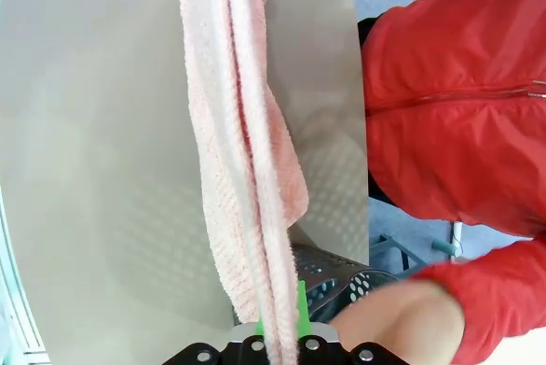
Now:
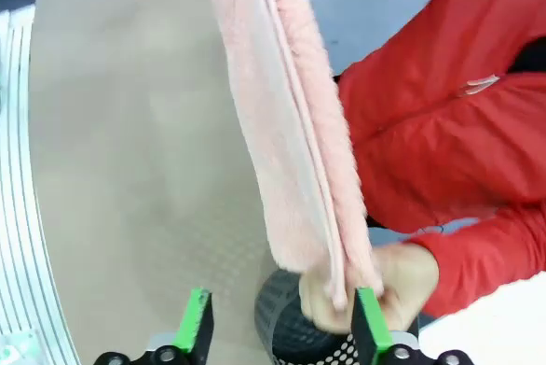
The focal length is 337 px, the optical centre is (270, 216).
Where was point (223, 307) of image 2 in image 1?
[197, 284]
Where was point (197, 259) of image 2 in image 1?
[172, 227]
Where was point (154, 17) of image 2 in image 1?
out of view
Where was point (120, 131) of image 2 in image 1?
[96, 59]
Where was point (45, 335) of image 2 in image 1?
[6, 282]
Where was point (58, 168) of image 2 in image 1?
[19, 103]
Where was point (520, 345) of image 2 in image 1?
[503, 355]
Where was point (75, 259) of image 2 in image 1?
[31, 213]
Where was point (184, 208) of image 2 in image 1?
[163, 163]
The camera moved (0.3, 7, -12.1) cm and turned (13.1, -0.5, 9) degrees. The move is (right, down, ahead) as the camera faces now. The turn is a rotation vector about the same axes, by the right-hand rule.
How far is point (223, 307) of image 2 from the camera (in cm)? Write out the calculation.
In image 1: (197, 284)
Lens distortion: small
Corrected for the turn = (197, 284) rotated by (-13.1, 0.5, -9) degrees = (213, 381)
Disparity in y = 381 - 307 = 74 px
Pixels from centre = 381 - 216 = 165 px
Depth = (focal length × move down - pixels from centre × move ahead) / disparity = (337 × 7 - 165 × (-12.1)) / 74 = (2359 - (-1996.5)) / 74 = 4355.5 / 74 = 58.9 cm
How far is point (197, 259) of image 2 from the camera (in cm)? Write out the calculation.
In image 1: (172, 227)
Lens distortion: small
Corrected for the turn = (172, 227) rotated by (-13.1, 0.5, -9) degrees = (181, 322)
Disparity in y = 322 - 259 = 63 px
Pixels from centre = 322 - 216 = 106 px
Depth = (focal length × move down - pixels from centre × move ahead) / disparity = (337 × 7 - 106 × (-12.1)) / 63 = (2359 - (-1282.6)) / 63 = 3641.6 / 63 = 57.8 cm
